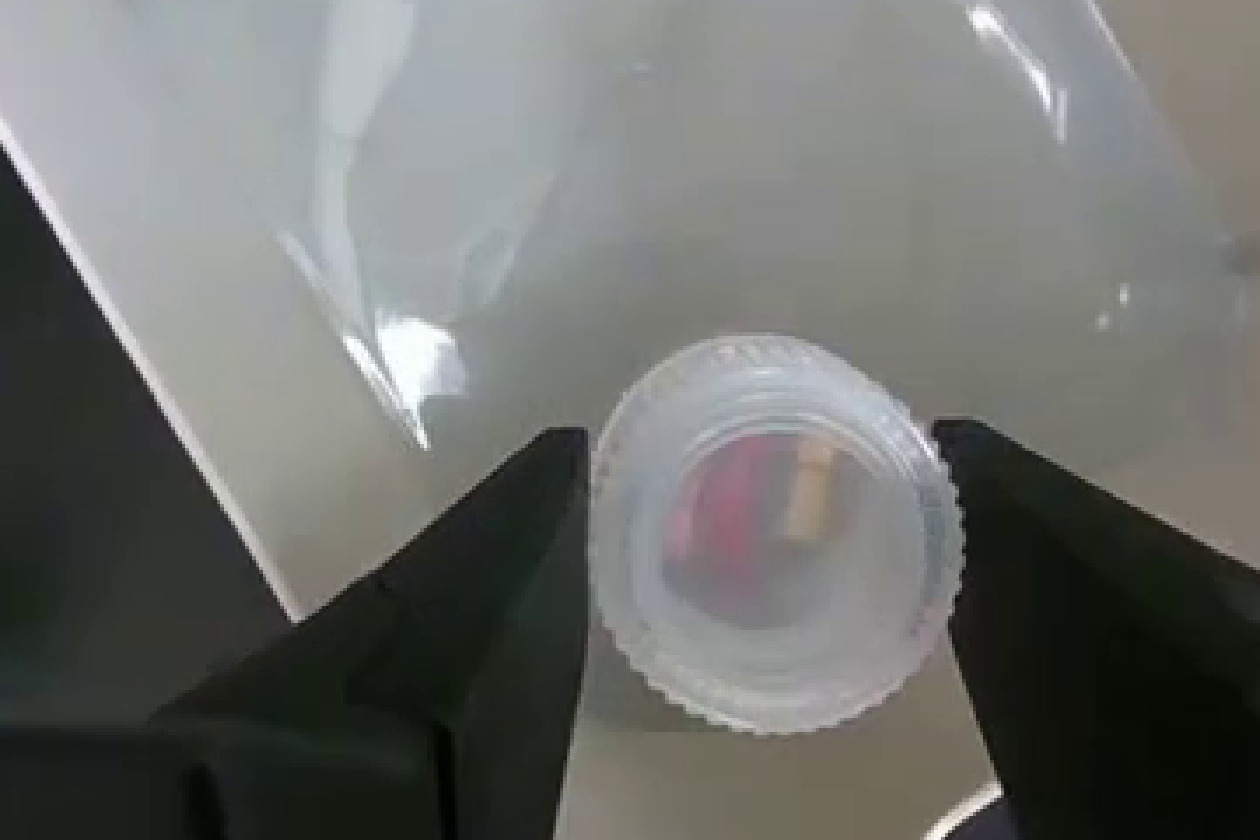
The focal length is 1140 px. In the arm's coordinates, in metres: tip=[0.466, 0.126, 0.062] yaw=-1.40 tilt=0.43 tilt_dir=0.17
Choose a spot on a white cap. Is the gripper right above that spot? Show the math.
White cap: at (771, 491)
Spot straight below the gripper: (785, 478)
Offset right in the picture ≈ -0.002 m
Offset up in the picture ≈ 0.000 m
Picture right, in the arm's axes = (cos(yaw), sin(yaw)) = (cos(-1.40), sin(-1.40)) = (0.170, -0.985)
Picture up, in the arm's axes = (-sin(yaw), cos(yaw)) = (0.985, 0.170)
Move = offset right × picture right + offset up × picture up = -0.002 × (0.170, -0.985) + 0.000 × (0.985, 0.170) = (0.000, 0.002) m
New position = tip + move = (0.466, 0.126) + (0.000, 0.002) = (0.466, 0.128) m
Distance to move = √(0.000² + 0.002²) = 0.002 m
Lined up (within 0.02 m)? 0.002 < 0.02, so yes
